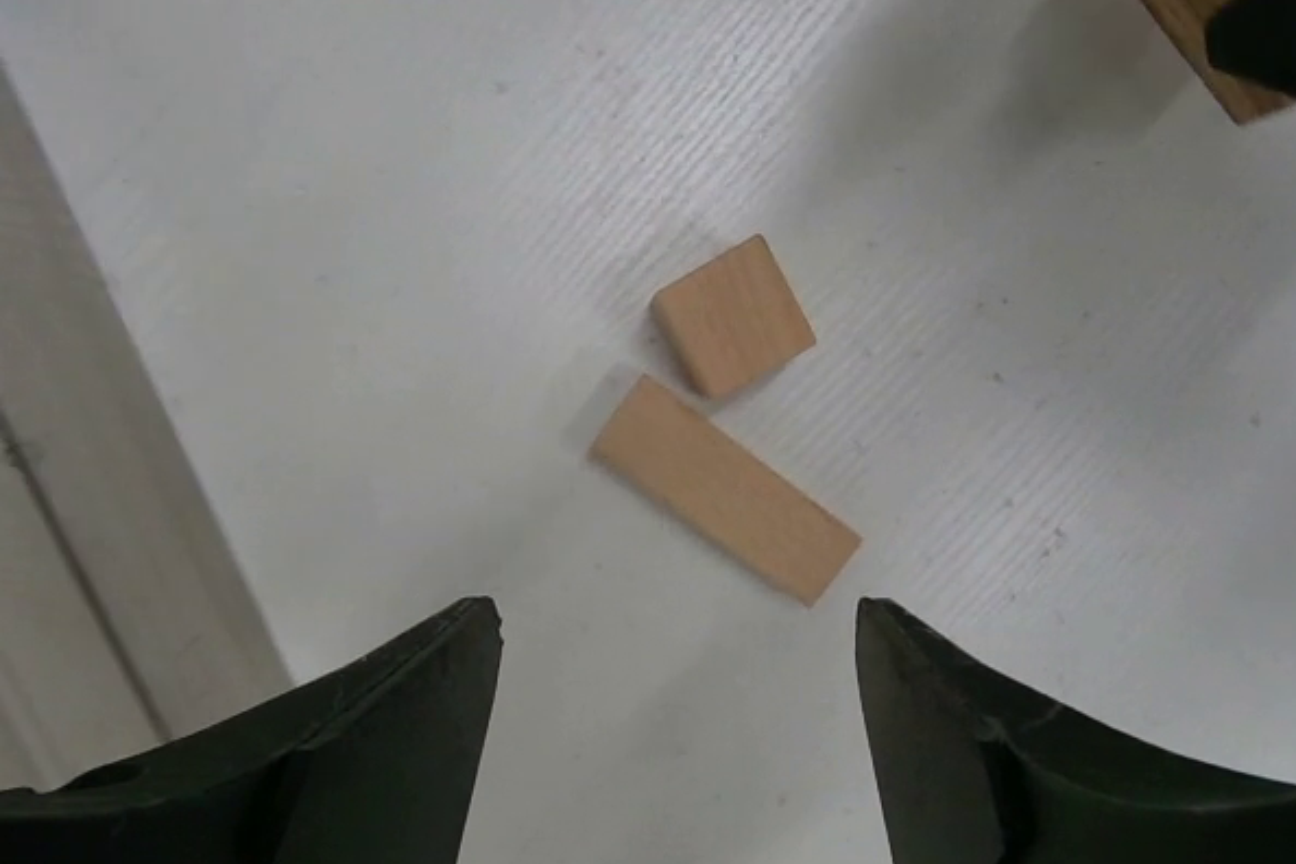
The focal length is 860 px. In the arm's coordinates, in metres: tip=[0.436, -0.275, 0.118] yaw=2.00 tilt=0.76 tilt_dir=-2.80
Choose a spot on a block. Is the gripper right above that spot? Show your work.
Block: pixel (657, 444)
Going straight down, the gripper lands at: (656, 537)
Error right in the picture ≈ 0.000 m
Error up in the picture ≈ 0.027 m
Picture right, in the arm's axes = (cos(yaw), sin(yaw)) = (cos(2.00), sin(2.00)) = (-0.416, 0.909)
Picture up, in the arm's axes = (-sin(yaw), cos(yaw)) = (-0.909, -0.416)
Move = error right × picture right + error up × picture up = 0.000 × (-0.416, 0.909) + 0.027 × (-0.909, -0.416) = (-0.025, -0.011) m
Target = tip + move = (0.436, -0.275) + (-0.025, -0.011) = (0.411, -0.286) m
Length of the move = √((-0.025)² + (-0.011)²) = 0.027 m
Lined up (within 0.02 m)? 0.027 ≥ 0.02, so no
